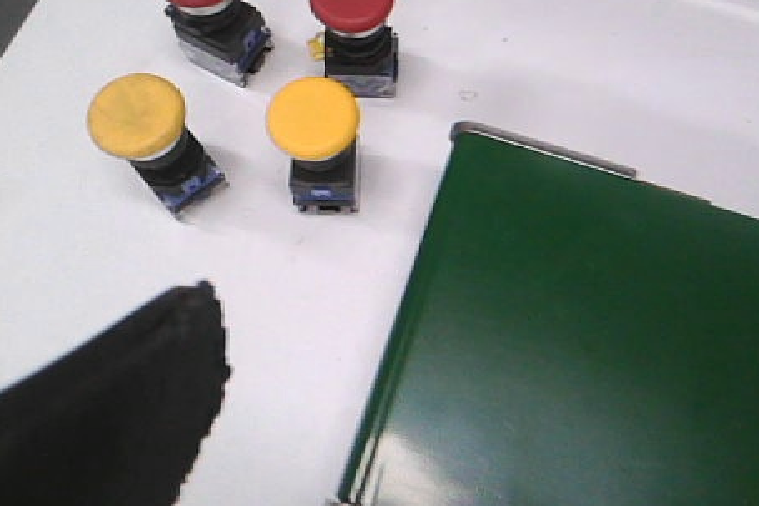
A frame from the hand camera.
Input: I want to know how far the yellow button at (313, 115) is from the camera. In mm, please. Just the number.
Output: 334
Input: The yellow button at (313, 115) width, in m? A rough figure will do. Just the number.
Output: 0.04
